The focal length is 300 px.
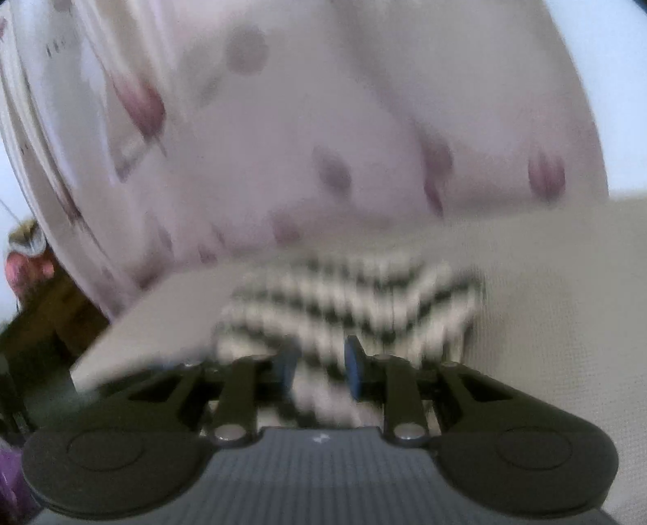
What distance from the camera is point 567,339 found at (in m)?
0.17

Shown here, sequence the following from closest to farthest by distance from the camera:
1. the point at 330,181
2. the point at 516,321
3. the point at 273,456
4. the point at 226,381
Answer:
the point at 273,456
the point at 226,381
the point at 516,321
the point at 330,181

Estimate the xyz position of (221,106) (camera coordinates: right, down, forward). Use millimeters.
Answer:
(-158, -245, 408)

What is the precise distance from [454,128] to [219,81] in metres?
0.34

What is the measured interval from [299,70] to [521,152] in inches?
11.87

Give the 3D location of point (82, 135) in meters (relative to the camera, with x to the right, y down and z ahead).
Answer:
(-0.615, -0.329, 0.541)

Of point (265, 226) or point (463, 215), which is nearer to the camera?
point (463, 215)

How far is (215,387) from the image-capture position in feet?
0.25

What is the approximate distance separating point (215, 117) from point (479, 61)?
0.39 meters

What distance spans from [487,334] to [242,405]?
0.712 feet

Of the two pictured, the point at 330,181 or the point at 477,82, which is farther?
the point at 330,181

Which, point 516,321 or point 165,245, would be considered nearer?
point 516,321

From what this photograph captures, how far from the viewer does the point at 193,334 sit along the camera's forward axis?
41.9cm

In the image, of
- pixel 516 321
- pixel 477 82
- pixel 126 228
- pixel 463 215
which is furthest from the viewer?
pixel 126 228

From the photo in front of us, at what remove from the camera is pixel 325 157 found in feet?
1.37

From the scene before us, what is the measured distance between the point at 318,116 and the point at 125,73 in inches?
14.05

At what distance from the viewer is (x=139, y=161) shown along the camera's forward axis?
0.56 m

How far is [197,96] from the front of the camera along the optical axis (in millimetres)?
402

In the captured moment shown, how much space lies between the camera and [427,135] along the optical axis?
0.33 meters

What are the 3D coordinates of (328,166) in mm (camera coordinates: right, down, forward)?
(7, -140, 426)

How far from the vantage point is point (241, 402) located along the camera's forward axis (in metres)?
0.07

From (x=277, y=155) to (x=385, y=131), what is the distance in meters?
0.17

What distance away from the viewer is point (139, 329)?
1.783 feet
